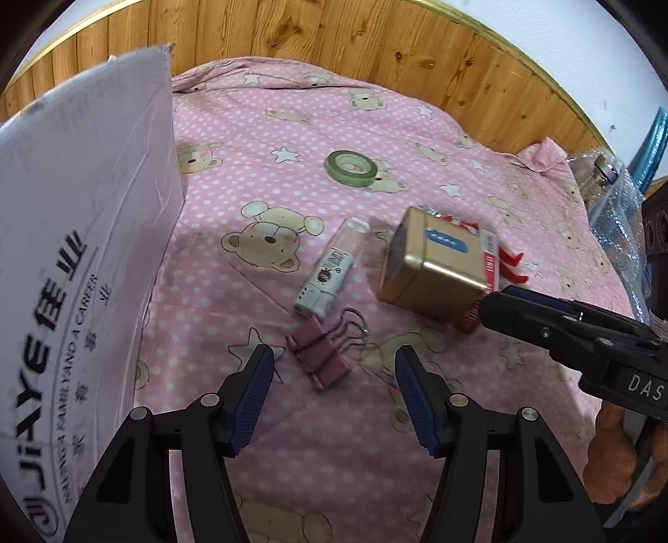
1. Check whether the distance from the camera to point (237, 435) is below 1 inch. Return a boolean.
False
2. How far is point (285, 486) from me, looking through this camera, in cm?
9.0
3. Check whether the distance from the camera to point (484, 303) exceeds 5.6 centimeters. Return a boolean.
True
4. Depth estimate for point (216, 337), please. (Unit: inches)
4.8
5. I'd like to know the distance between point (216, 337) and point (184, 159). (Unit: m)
0.182
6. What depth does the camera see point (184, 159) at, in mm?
194
